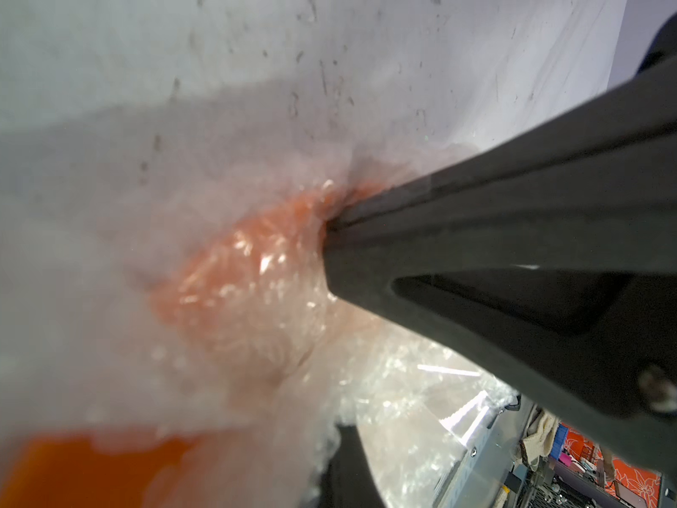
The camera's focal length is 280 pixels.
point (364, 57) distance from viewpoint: 0.08 m
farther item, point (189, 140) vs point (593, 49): point (593, 49)
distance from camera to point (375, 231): 0.07 m
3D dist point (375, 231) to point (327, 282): 0.02 m
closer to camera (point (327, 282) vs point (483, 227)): point (483, 227)
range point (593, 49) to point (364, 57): 0.26 m
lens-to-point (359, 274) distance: 0.07 m
